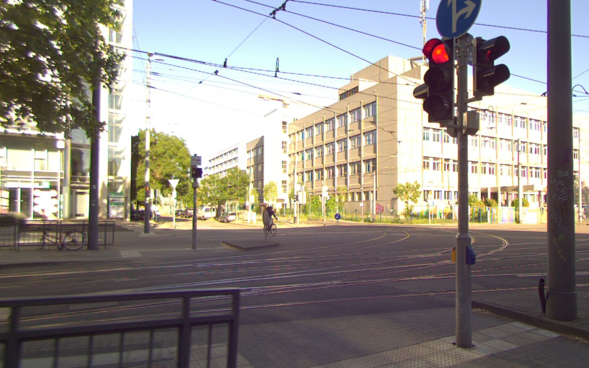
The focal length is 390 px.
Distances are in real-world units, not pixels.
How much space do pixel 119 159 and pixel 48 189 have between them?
8.57 metres

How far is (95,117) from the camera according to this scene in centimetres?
1475

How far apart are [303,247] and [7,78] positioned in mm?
10730

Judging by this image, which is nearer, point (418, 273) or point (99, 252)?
point (418, 273)

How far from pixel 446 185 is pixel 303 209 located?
27.4 metres

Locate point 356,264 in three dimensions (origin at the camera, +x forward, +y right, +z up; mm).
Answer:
(10046, 1624, -2014)

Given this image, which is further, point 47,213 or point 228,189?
point 228,189

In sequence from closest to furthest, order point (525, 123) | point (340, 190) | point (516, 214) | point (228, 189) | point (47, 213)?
point (47, 213), point (516, 214), point (228, 189), point (340, 190), point (525, 123)

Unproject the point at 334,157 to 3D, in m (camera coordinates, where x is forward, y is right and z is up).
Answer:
(76.79, 7.89, 4.95)

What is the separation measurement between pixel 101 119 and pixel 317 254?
8612 millimetres

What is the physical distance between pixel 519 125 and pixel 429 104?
83.7 meters

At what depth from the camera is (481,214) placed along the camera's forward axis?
4707 cm

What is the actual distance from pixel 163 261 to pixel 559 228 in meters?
9.44

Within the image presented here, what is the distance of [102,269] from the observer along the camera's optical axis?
9.60 metres

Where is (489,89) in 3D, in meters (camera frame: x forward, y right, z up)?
(4.01, 2.04, 0.94)

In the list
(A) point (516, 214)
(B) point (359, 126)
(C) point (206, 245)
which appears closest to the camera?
(C) point (206, 245)

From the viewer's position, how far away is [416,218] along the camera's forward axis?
4771 centimetres

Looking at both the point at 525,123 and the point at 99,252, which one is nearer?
the point at 99,252

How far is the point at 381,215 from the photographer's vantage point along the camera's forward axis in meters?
53.2

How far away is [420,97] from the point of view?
3940mm

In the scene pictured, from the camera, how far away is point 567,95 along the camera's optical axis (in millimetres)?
4751

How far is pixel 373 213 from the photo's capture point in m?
52.5

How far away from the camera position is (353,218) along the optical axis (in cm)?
5644
